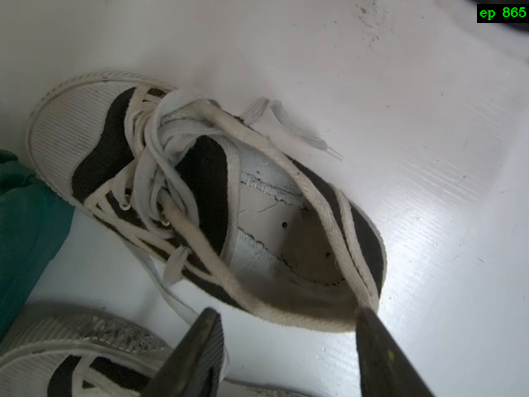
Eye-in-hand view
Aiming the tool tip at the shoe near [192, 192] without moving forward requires 5.1 cm to the left and 0.9 cm up.
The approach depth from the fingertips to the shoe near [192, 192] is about 6.3 cm.
